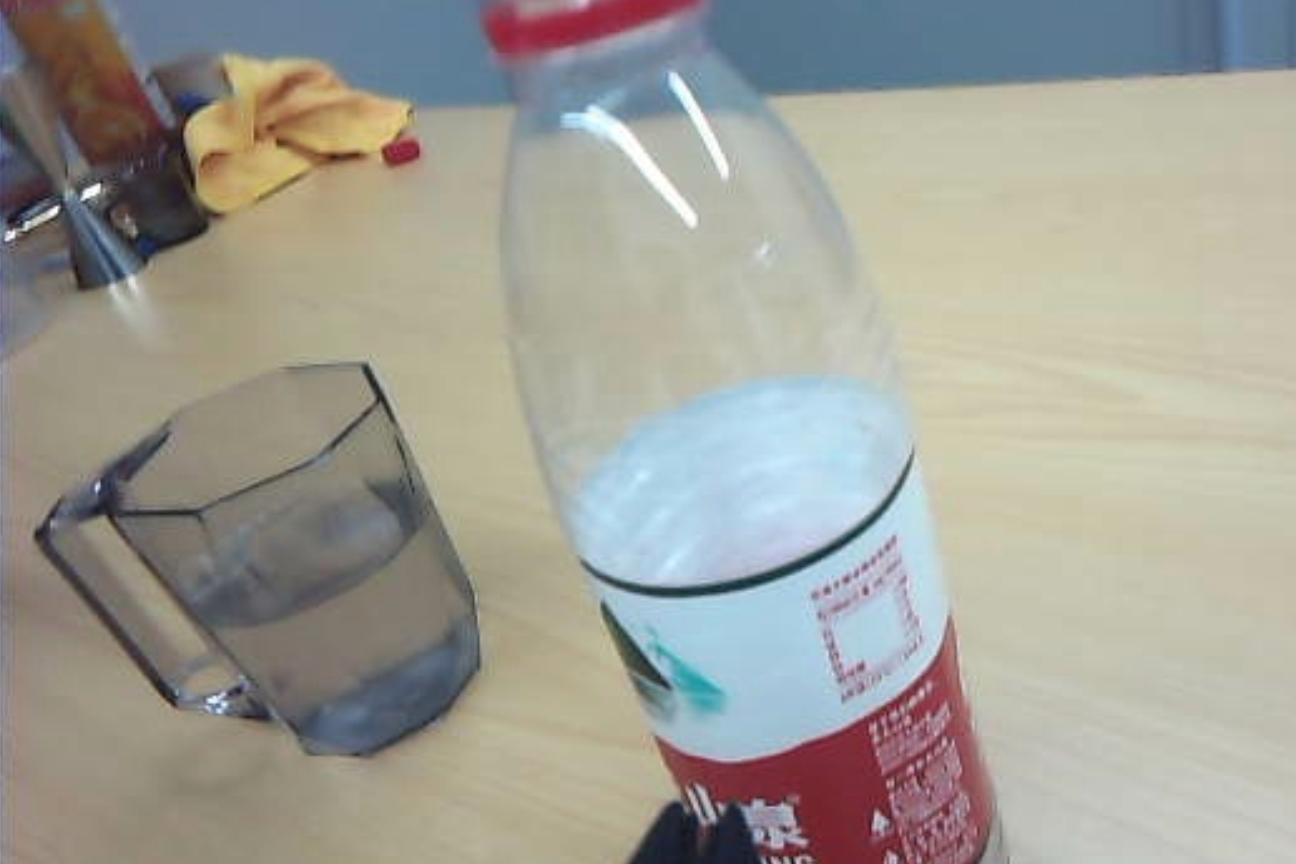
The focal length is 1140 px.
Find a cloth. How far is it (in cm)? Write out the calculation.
Pixel: (287, 119)
Opposite edges: (267, 60), (310, 170)
Span in the image = √((310 - 267)² + (170 - 60)²) = 118 px
Real span ≈ 10.1 cm
Depth = focal length × real span / span in the image = 1140 × 10.1 / 118 = 97.6 cm
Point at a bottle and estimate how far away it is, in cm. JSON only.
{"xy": [754, 568], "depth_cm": 17.4}
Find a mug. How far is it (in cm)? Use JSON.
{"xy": [287, 568], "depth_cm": 31.2}
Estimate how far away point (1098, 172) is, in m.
0.62
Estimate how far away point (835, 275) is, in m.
0.18
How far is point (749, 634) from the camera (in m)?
0.18
